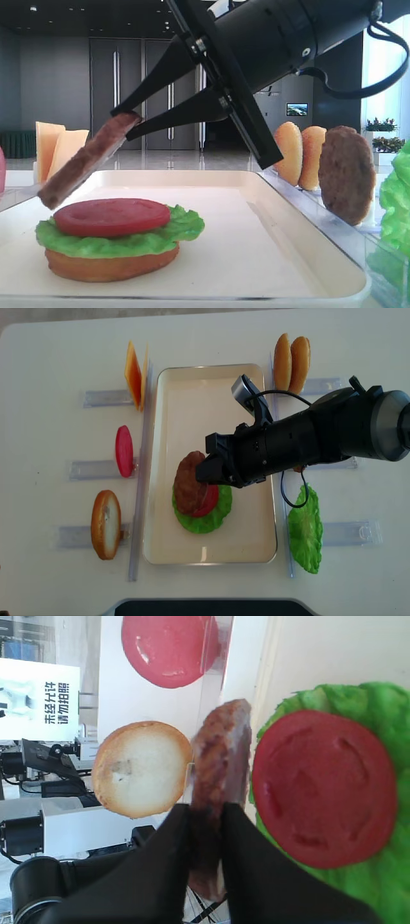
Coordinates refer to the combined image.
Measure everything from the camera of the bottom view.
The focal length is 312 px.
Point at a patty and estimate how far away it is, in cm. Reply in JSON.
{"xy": [221, 756], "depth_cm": 10.9}
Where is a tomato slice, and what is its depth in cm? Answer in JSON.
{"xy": [323, 796], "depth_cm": 15.5}
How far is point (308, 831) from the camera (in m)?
0.163
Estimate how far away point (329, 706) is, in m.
0.160
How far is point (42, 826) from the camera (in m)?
0.890
